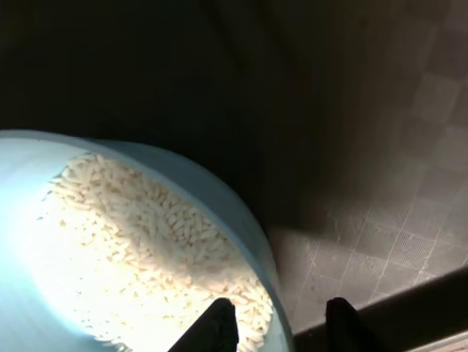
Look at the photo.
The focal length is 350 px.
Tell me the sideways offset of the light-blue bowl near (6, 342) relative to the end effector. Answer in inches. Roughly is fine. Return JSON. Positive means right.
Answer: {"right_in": -3}
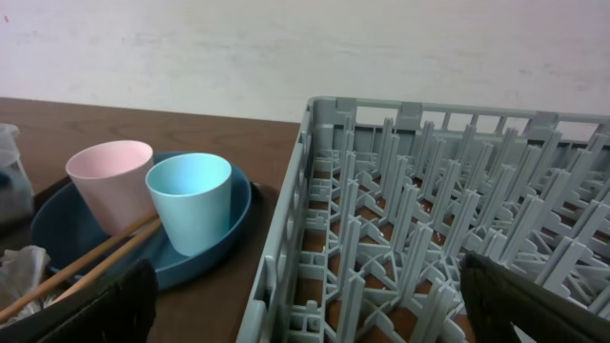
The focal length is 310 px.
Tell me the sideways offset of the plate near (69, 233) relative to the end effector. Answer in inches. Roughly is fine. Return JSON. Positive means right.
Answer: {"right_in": -9}
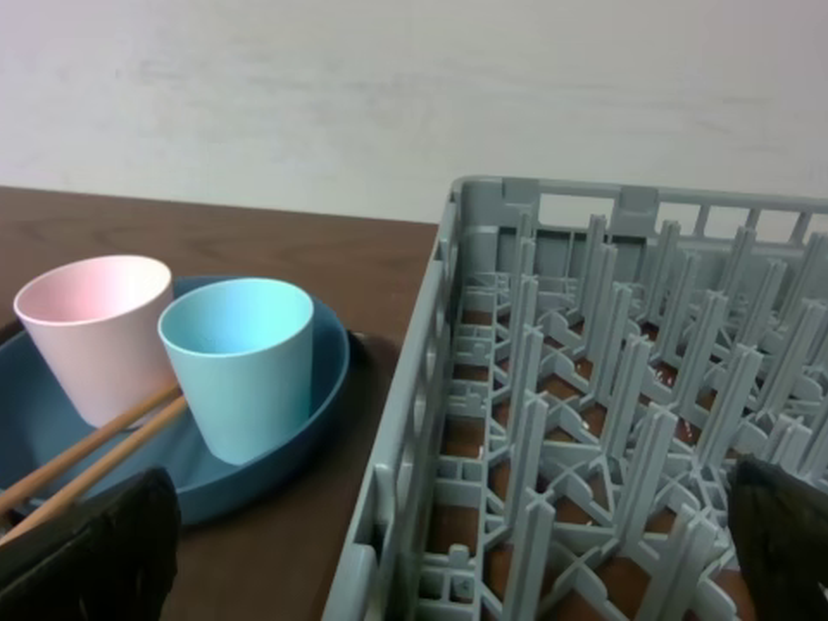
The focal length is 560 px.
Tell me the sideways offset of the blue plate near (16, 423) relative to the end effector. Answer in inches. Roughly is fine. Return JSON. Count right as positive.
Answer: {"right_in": -9}
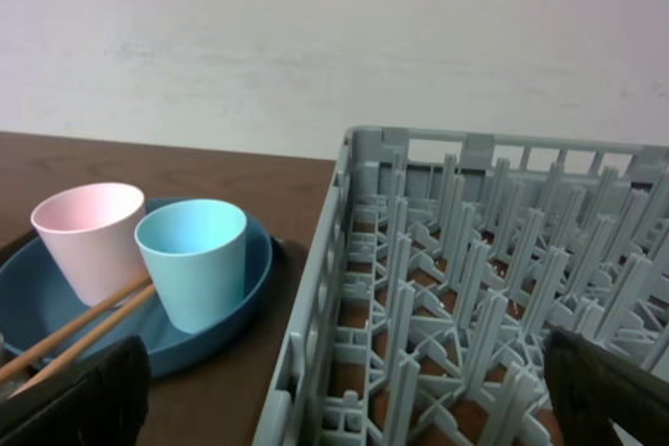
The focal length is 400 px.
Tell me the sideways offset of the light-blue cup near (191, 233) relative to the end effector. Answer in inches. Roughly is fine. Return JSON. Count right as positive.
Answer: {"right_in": -5}
